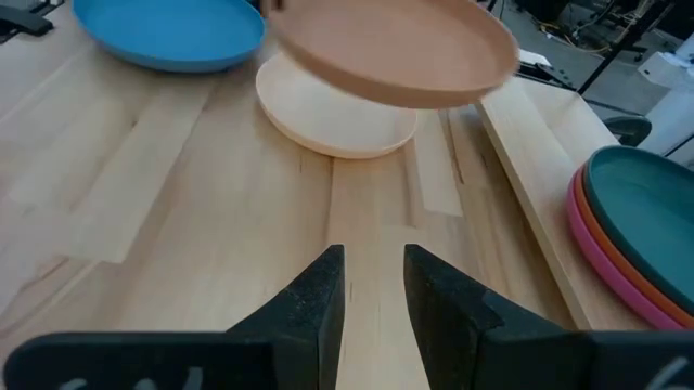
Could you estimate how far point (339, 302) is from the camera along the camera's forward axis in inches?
3.18

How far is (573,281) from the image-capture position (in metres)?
0.27

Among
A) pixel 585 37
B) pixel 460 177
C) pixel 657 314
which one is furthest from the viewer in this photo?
pixel 585 37

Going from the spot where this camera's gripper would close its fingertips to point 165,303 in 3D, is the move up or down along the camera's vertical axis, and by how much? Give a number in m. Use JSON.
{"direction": "down", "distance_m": 0.050}

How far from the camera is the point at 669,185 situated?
33.3 centimetres

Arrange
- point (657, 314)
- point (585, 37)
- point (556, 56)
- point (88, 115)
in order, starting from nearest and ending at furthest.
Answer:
point (657, 314), point (88, 115), point (556, 56), point (585, 37)

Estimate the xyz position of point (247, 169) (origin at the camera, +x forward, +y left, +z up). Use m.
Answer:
(0.317, 0.085, 0.025)

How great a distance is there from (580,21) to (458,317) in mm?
4744

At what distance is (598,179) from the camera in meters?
0.32

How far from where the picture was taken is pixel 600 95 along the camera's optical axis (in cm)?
293.4

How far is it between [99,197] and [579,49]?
14.005 ft

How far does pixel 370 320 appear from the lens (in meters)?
0.26

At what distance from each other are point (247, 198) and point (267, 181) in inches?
1.05

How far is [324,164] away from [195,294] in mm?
169

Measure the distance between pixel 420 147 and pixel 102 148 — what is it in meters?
0.31

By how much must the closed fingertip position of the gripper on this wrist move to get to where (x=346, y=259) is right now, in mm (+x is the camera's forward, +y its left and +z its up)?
(174, 7, -32)

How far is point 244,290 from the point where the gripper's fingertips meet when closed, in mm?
163

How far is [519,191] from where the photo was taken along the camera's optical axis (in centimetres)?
33.6

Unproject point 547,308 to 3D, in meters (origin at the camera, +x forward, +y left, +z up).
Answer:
(0.303, -0.178, -0.097)

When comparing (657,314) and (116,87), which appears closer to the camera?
(657,314)

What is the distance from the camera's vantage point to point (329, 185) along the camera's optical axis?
1.082 ft

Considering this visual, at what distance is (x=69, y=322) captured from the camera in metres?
0.20

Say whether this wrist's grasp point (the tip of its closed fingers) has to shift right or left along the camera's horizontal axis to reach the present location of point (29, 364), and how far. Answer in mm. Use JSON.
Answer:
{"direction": "left", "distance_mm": 43}

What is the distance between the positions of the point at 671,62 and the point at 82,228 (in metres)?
4.69

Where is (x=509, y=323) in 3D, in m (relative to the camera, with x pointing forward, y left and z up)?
(0.060, -0.029, -0.022)

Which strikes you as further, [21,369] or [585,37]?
[585,37]

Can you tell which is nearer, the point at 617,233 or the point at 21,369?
the point at 21,369
